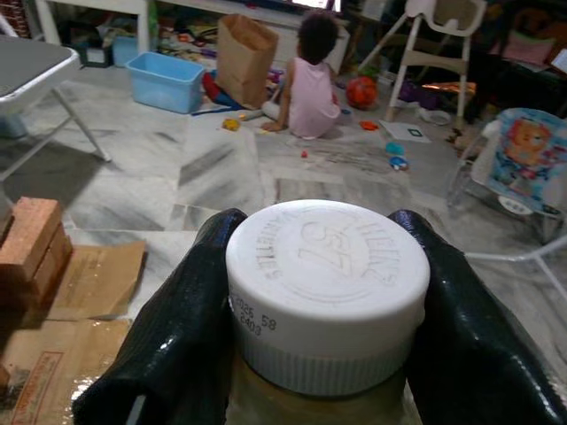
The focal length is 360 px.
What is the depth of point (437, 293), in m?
0.063
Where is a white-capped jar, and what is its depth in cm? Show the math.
Location: (327, 287)
Endpoints: (229, 298), (424, 298)
Apparent size = 424 − 229 = 195 px
Physical size ≈ 3.4 cm
Distance = focal length × physical size ÷ apparent size = 360 × 3.4 ÷ 195 = 6.3 cm
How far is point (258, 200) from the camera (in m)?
1.303
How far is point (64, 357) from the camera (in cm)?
79.6
